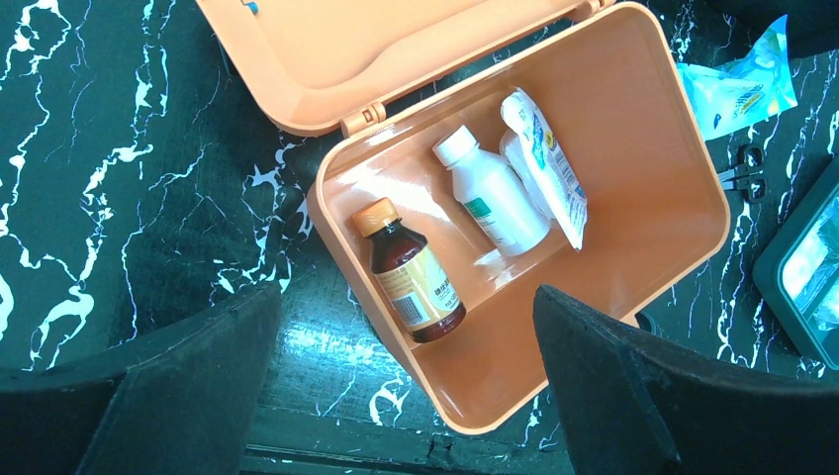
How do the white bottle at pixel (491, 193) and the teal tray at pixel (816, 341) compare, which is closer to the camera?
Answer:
Closer: the white bottle
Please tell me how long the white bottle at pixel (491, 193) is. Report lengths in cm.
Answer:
I'd guess 9.9 centimeters.
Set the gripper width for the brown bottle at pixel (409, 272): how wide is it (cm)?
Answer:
It's about 4.0 centimeters across.
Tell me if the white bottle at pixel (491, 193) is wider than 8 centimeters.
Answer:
no
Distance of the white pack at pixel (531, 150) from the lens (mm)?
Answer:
It's roughly 279 millimeters from the lens.
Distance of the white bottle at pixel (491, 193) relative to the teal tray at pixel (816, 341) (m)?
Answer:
0.416 meters or so.
